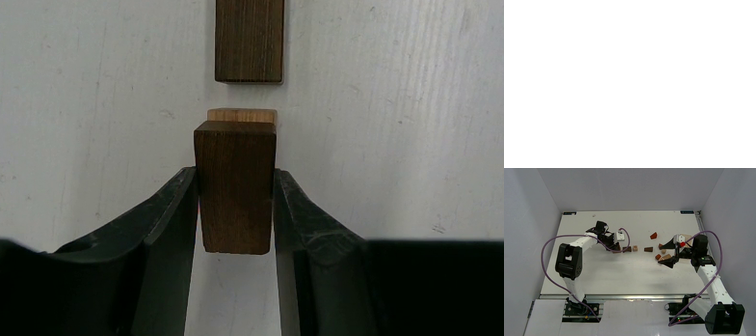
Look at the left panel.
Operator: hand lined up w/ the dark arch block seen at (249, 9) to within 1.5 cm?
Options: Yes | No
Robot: No
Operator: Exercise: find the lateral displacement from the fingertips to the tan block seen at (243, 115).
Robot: right 0.2 cm
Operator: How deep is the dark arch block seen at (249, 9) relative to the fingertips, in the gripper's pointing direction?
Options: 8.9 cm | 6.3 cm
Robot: 6.3 cm
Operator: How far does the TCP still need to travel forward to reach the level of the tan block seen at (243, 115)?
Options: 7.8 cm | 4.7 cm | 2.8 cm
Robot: 2.8 cm
